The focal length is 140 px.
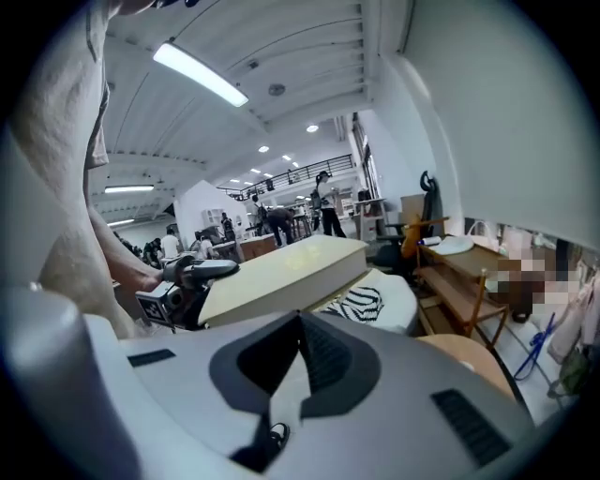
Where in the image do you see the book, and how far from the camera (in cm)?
(282, 276), 18.7 cm

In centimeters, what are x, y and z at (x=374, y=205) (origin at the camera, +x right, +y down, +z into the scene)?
(132.6, -66.0, 237.9)

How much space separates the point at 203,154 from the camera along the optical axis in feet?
8.23

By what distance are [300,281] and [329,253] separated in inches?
2.86

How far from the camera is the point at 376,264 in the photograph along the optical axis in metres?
1.29

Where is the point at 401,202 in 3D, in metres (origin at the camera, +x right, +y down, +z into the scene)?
(1.479, -0.577, 1.805)

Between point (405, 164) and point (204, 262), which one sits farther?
point (405, 164)

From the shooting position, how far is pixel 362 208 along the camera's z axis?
92.39 inches

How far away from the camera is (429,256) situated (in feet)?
3.17

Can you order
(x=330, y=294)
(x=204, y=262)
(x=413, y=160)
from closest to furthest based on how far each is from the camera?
(x=330, y=294) → (x=204, y=262) → (x=413, y=160)

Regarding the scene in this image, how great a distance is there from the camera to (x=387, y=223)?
7.261ft

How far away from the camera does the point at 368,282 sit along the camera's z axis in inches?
41.47

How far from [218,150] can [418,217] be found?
12.536ft

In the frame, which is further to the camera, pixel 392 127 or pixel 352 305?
pixel 392 127

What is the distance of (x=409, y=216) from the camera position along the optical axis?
161.0 centimetres

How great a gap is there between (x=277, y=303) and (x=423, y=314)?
49.13 inches

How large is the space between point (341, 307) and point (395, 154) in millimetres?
2187

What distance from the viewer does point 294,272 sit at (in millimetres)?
188
